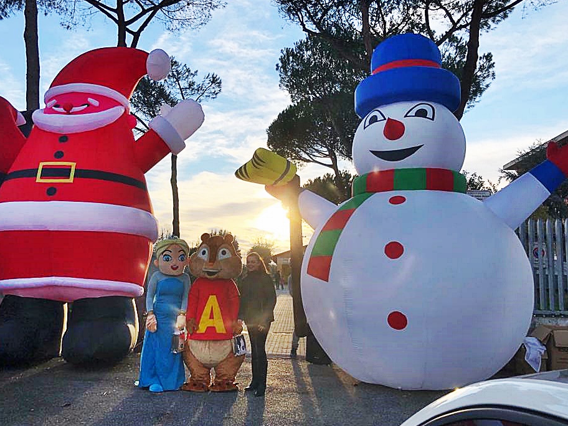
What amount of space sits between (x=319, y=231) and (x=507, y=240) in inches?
73.9

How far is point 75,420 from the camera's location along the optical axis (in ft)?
14.5

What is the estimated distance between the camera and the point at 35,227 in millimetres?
5902

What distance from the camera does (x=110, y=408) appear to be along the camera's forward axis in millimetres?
4747

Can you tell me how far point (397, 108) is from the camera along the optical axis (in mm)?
5743

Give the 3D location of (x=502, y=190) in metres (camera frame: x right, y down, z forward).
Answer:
(2.27, -0.24, 5.75)

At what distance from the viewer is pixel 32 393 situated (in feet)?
17.1

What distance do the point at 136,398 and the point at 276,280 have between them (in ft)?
97.7

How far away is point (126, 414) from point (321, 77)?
14.2 m

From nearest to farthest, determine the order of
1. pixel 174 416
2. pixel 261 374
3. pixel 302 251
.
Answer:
pixel 174 416 → pixel 261 374 → pixel 302 251

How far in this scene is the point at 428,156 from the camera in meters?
5.58

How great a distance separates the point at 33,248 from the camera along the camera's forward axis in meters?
5.92

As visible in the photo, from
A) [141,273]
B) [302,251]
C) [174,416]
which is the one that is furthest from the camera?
[302,251]

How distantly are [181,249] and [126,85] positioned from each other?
249 centimetres

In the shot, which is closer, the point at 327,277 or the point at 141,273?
the point at 327,277

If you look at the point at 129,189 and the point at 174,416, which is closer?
the point at 174,416

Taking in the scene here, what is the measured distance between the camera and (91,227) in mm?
5926

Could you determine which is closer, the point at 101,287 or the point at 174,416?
the point at 174,416

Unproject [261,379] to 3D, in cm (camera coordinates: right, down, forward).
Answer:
(-22, 165, 540)

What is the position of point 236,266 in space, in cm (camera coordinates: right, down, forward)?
(-49, 55, 564)

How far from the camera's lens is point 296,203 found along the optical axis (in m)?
6.52

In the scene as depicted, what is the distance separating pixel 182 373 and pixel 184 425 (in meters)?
1.25

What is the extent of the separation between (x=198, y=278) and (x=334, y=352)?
1.57 m
